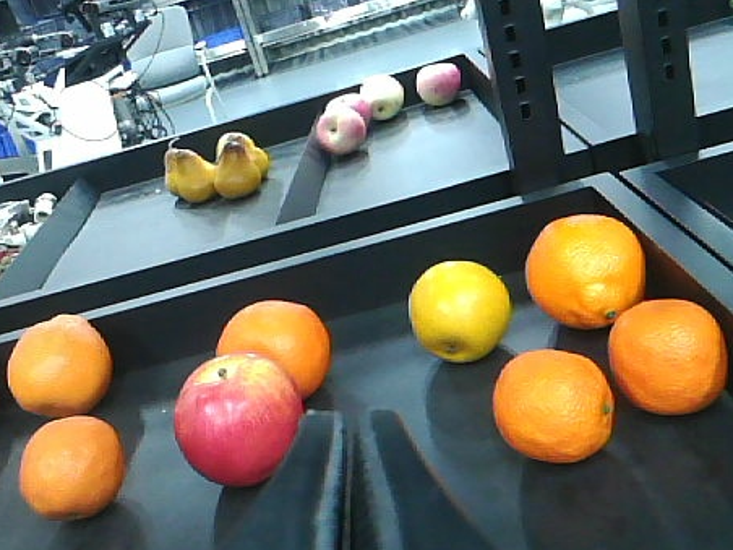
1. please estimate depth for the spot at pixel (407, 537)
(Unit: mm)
Approximately 82 millimetres.
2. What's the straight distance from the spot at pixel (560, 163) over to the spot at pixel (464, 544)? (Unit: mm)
Roughly 755 millimetres in a straight line.
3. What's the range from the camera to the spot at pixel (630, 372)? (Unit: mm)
The spot at pixel (630, 372) sits about 534 millimetres away.
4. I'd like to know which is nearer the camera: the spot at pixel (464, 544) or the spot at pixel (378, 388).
The nearer one is the spot at pixel (464, 544).
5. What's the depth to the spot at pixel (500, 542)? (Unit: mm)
That's 441 millimetres.
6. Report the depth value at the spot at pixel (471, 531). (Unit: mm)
That's 83 millimetres.
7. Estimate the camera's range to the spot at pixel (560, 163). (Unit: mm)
The depth is 802 millimetres.
